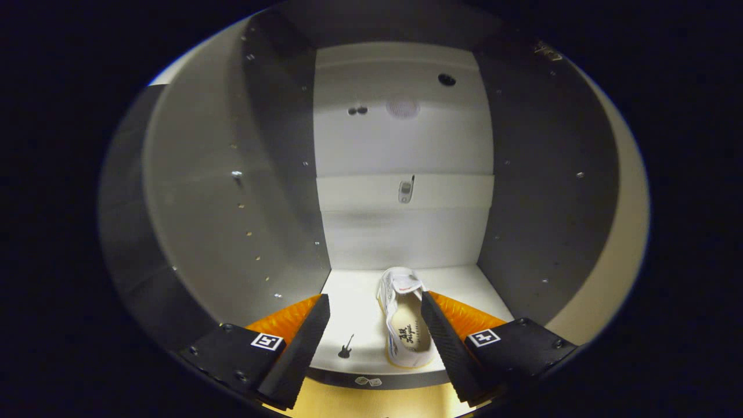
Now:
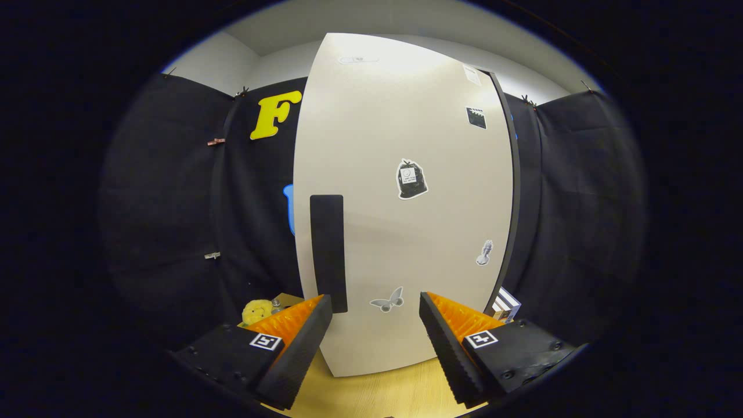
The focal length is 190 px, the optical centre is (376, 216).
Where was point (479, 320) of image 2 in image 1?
on the gripper
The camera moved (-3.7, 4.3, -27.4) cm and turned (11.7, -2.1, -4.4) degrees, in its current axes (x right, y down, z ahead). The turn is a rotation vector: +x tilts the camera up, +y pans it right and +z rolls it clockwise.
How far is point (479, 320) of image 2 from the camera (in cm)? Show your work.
Same point in image 1: it moves with the camera, so can't triangulate
Depth by eye ≈ 8.8 cm
